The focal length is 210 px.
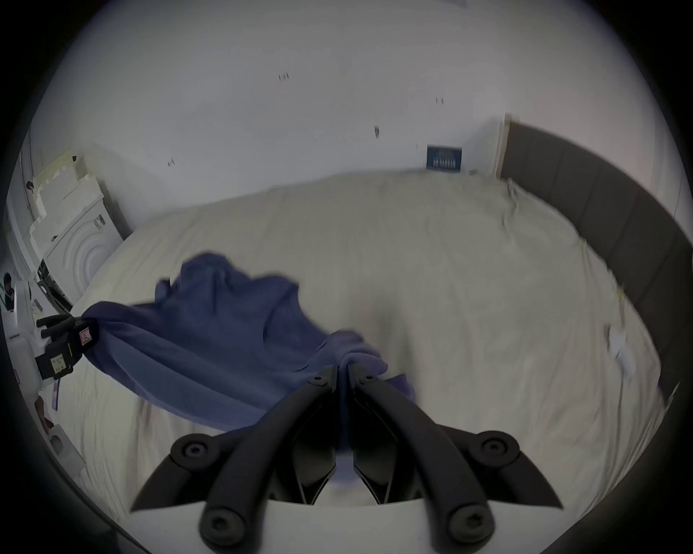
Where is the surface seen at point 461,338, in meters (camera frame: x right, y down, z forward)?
(0.155, 0.082, 0.243)

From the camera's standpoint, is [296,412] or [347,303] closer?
[296,412]

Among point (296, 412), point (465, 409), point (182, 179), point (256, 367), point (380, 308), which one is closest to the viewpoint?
point (296, 412)

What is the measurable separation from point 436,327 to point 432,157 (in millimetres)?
801

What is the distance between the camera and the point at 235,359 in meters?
0.235

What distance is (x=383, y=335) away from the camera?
0.862 feet

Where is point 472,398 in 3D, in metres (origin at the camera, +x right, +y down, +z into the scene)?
(0.149, 0.143, 0.186)

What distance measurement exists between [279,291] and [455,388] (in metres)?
0.289

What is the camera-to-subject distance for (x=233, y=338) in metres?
0.259

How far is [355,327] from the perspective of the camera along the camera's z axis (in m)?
0.275

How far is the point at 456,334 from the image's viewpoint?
0.815ft

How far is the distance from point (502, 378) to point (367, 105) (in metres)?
0.891

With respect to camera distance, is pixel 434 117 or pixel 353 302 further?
pixel 434 117

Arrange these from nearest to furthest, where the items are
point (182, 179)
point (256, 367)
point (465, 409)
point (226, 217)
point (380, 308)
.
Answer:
point (465, 409), point (256, 367), point (380, 308), point (226, 217), point (182, 179)

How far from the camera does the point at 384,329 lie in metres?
0.268

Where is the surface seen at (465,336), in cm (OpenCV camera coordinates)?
(16.3, 8.1, 24.4)

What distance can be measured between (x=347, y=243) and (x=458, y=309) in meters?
0.242

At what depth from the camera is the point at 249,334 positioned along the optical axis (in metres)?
0.262

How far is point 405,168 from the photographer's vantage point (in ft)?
2.558

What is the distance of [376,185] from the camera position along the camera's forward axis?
24.33 inches

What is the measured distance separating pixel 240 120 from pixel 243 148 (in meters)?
0.127

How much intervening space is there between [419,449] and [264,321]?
0.276 metres

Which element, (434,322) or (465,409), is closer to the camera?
(465,409)
